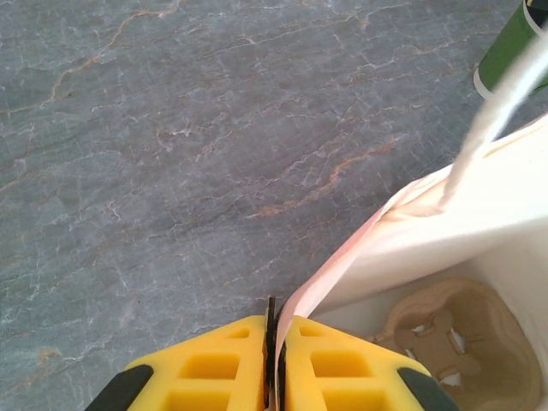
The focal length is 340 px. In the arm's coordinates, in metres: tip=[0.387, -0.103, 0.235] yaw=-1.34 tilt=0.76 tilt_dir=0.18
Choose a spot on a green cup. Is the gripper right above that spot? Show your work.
Green cup: at (514, 43)
Going straight down, the gripper lands at: (266, 318)
Offset right in the picture ≈ 0.230 m
Offset up in the picture ≈ 0.241 m
Picture right, in the arm's axes = (cos(yaw), sin(yaw)) = (cos(-1.34), sin(-1.34)) = (0.229, -0.973)
Picture up, in the arm's axes = (-sin(yaw), cos(yaw)) = (0.973, 0.229)
Move = offset right × picture right + offset up × picture up = 0.230 × (0.229, -0.973) + 0.241 × (0.973, 0.229) = (0.287, -0.169) m
Target = tip + move = (0.387, -0.103) + (0.287, -0.169) = (0.674, -0.272) m
Distance to move = √(0.287² + (-0.169)²) = 0.333 m
Lined up (within 0.02 m)? 0.333 ≥ 0.02, so no
